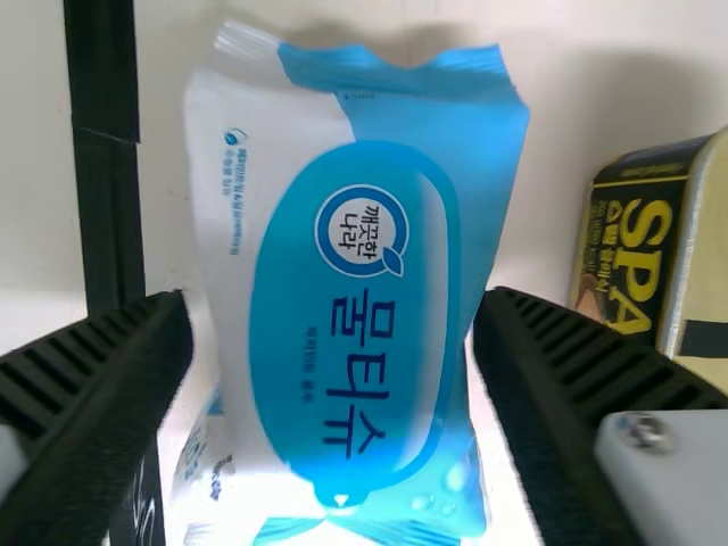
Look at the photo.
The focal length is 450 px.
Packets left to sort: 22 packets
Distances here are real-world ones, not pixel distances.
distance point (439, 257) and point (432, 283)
0.6 centimetres

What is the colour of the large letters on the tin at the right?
The large letters on the tin are yellow.

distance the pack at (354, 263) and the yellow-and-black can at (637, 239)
9.0 centimetres

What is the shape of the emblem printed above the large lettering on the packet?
The emblem is round.

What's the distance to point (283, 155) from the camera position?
9.2 centimetres

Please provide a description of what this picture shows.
A blue and white packet with Korean lettering lies on a pale surface between two dark ridged gripper fingers, with a black and yellow tin to its right and a black strip to its left.

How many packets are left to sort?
There are 22 packets left to sort.

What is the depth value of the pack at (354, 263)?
9.9 centimetres

